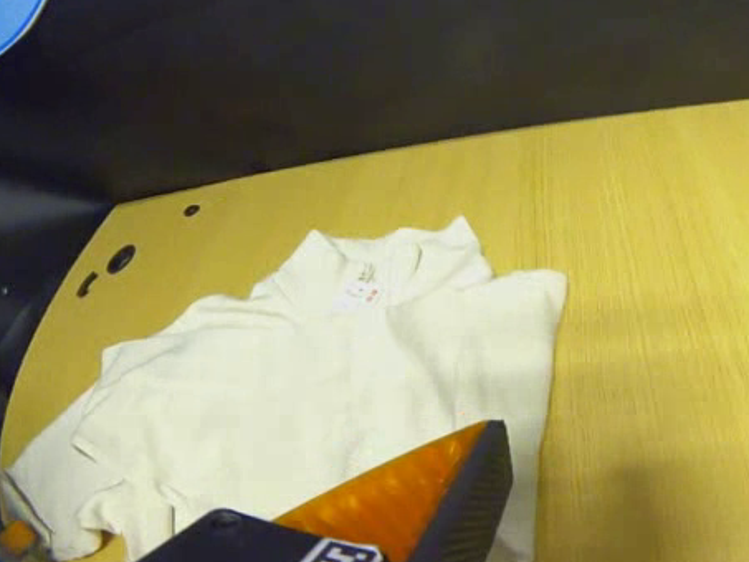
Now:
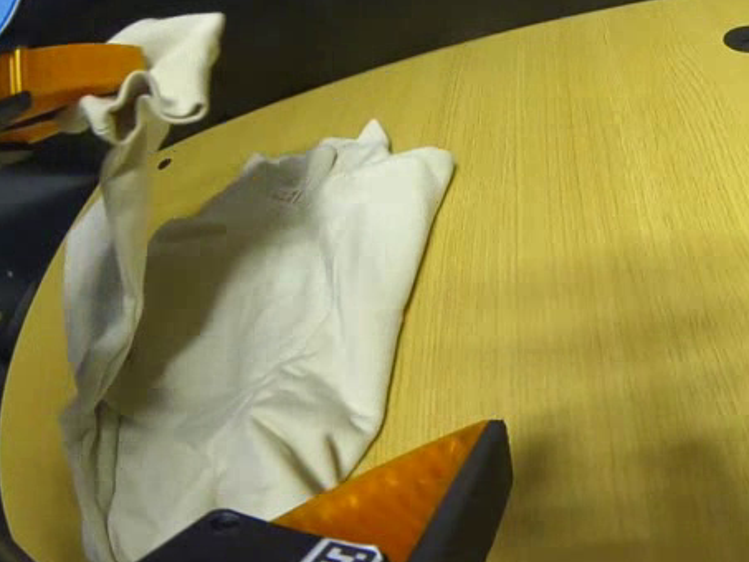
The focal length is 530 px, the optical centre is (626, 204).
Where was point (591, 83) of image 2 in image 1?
[694, 196]
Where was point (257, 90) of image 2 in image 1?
[310, 145]
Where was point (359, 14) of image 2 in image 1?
[437, 83]
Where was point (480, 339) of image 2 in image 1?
[624, 483]
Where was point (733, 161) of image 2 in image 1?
out of view
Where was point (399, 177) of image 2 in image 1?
[511, 297]
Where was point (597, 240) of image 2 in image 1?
[731, 383]
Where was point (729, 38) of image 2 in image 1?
out of view
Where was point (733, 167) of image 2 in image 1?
out of view
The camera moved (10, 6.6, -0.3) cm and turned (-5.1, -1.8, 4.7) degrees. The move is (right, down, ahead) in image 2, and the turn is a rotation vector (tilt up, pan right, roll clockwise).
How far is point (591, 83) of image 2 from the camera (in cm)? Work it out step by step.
Match in image 1: (694, 196)
Lens distortion: too large to triangulate
Estimated depth ≈ 44.8 cm
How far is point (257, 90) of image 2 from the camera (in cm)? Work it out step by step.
Match in image 1: (310, 145)
Lens distortion: too large to triangulate
Estimated depth ≈ 51.8 cm
